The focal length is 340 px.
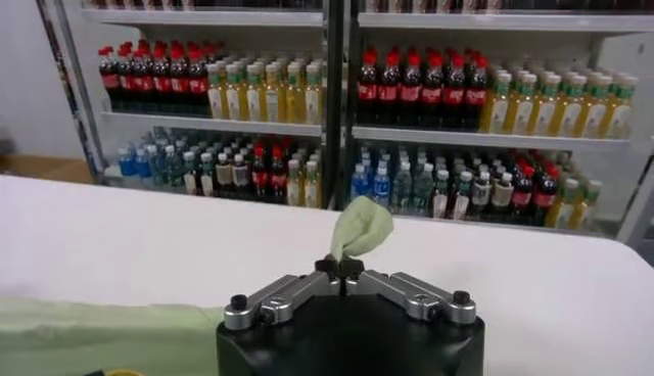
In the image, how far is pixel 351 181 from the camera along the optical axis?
128.9 centimetres

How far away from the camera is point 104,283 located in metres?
0.376

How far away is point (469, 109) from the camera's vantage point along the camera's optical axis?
3.695 ft

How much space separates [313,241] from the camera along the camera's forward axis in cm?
45.3

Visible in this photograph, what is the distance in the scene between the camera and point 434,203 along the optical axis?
4.079 ft

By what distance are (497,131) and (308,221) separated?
2.941 ft

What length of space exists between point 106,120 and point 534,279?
1511mm

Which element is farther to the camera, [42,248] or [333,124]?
[333,124]

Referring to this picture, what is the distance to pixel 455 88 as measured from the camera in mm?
1098

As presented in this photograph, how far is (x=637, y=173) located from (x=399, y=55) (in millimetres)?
854

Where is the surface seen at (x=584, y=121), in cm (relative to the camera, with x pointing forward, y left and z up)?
(106.4, -80.3, 22.6)

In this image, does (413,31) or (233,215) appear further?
(413,31)

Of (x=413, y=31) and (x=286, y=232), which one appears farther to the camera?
(x=413, y=31)

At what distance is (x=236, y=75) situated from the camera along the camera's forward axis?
47.47 inches

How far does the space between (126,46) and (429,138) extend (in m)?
1.175

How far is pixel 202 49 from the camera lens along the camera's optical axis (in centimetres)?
126.2

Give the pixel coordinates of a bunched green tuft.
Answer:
(360, 227)

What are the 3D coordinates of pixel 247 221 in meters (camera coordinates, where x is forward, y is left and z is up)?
(0.494, 0.121, -0.042)
